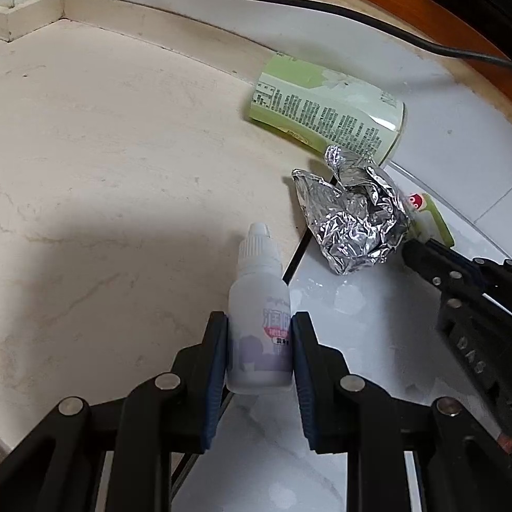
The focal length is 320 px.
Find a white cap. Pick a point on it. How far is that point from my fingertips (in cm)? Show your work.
Where the fingertips would meet: pixel (254, 324), depth ≈ 13.1 cm
White cap: pixel (256, 252), depth ≈ 14.4 cm
Ahead = object depth − fingertip depth = 14.4 − 13.1 = 1.3 cm
Right of the fingertips ≈ 0.1 cm
Down from the fingertips ≈ -3.0 cm
Distance = √(ahead² + right² + down²) = √(1.3² + 0.1² + (-3.0)²) = 3.3 cm
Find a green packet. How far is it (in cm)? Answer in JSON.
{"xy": [323, 106], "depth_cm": 19.4}
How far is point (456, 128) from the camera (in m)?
0.213
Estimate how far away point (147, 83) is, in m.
0.235
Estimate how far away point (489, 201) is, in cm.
23.7
